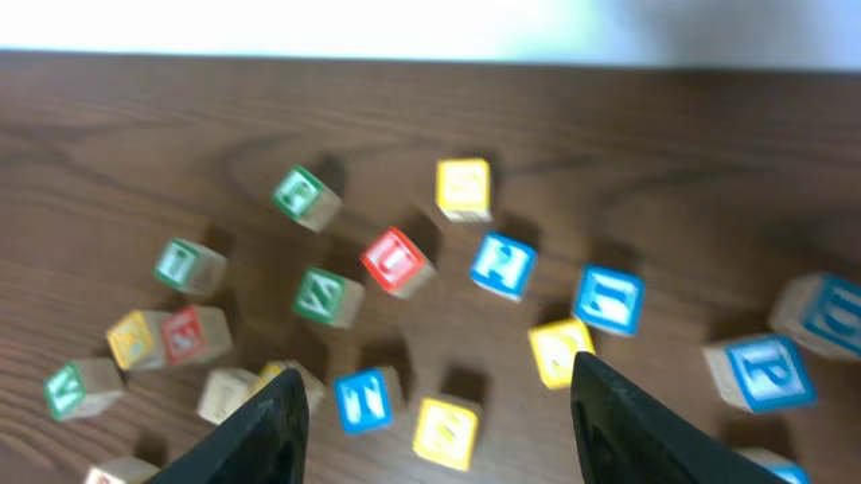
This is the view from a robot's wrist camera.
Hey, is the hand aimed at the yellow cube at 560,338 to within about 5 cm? Nope
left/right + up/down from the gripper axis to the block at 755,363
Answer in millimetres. The alignment correction needed for the block at 755,363 in the gripper frame is 161 mm to the right and 72 mm down.
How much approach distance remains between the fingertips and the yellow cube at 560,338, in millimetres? About 120 mm along the axis.
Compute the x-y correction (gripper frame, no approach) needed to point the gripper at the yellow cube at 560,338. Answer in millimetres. You'd move 72 mm to the right and 74 mm down.
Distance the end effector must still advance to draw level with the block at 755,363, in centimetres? Approximately 9.7 cm.
